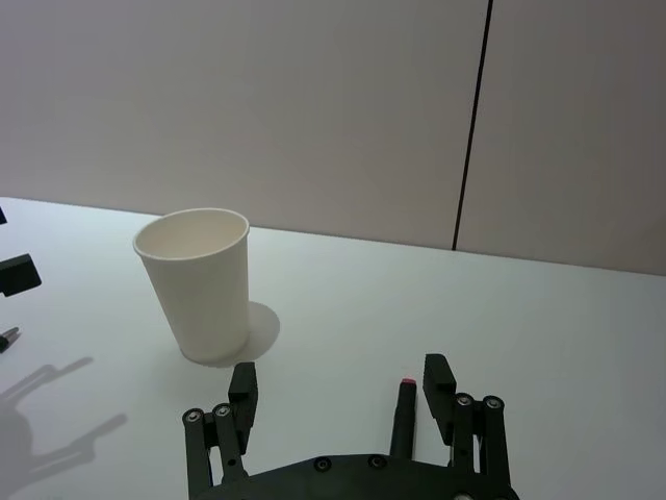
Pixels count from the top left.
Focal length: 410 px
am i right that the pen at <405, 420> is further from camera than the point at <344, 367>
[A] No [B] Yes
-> [A] No
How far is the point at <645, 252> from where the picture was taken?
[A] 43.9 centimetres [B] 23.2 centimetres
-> [A] 43.9 centimetres
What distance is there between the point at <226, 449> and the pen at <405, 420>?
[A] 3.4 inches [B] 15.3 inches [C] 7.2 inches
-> [C] 7.2 inches
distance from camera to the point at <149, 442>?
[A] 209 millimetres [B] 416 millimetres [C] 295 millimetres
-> [C] 295 millimetres
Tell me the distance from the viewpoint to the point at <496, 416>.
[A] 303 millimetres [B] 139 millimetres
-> [B] 139 millimetres
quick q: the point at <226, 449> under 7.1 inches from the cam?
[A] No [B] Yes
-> [B] Yes
